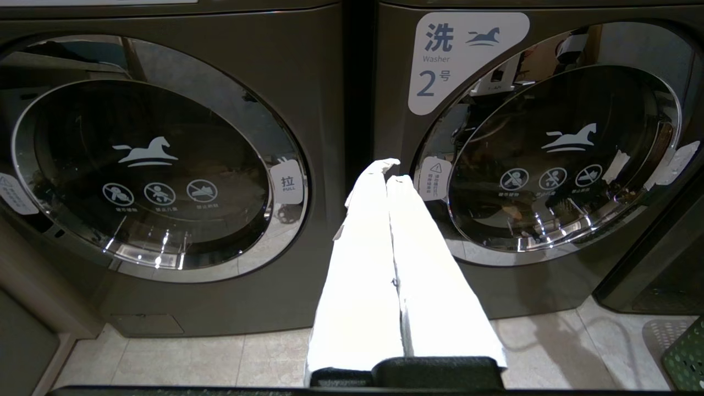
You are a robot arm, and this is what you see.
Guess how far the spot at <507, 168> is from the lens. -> 0.670 m.
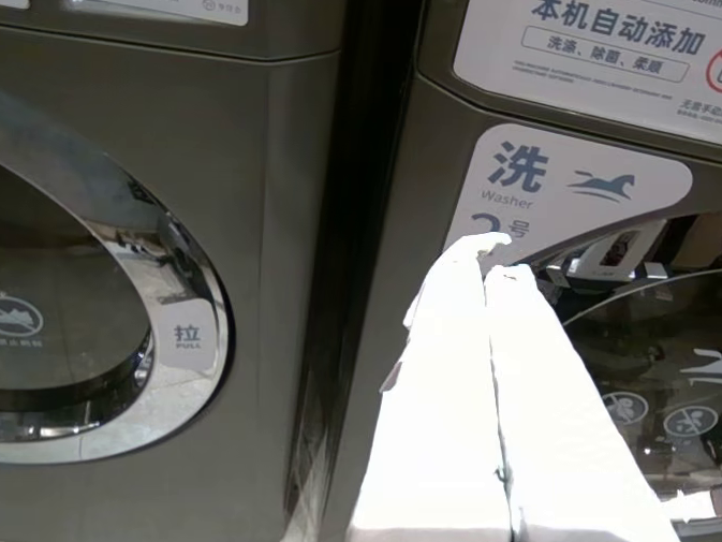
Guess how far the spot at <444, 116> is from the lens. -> 0.473 m.
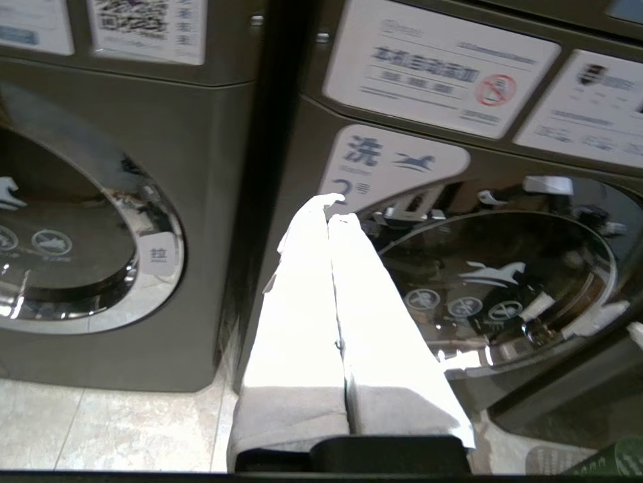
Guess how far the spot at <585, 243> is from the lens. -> 0.649 m.
